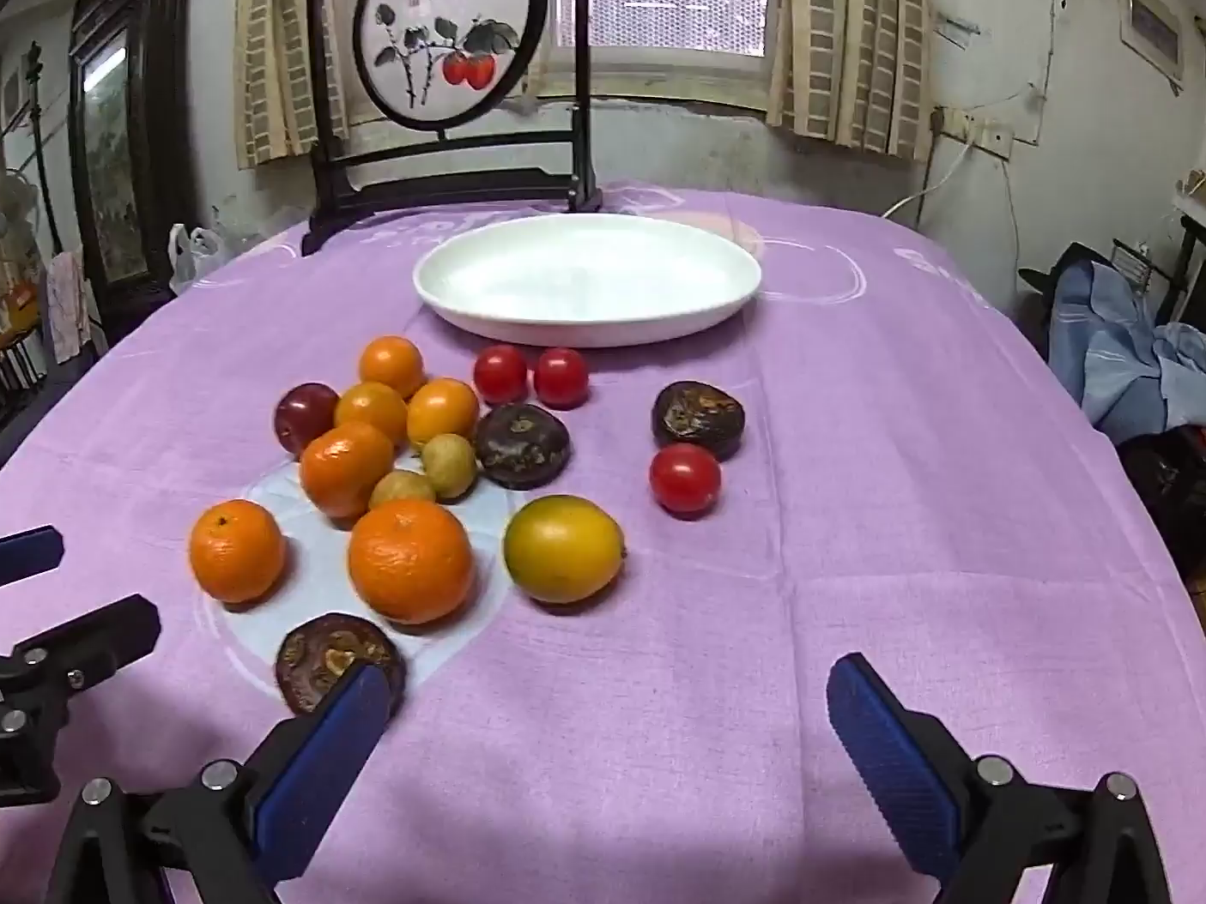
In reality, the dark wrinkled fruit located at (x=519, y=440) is 4.2 cm wide.
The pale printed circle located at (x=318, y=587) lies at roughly 18.9 cm from the camera.
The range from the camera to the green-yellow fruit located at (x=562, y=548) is 16.8 cm.
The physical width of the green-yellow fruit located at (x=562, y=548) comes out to 4.0 cm.
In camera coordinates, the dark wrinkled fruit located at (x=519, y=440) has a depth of 22.6 cm.
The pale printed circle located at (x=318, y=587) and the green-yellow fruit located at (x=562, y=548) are 10.7 cm apart.
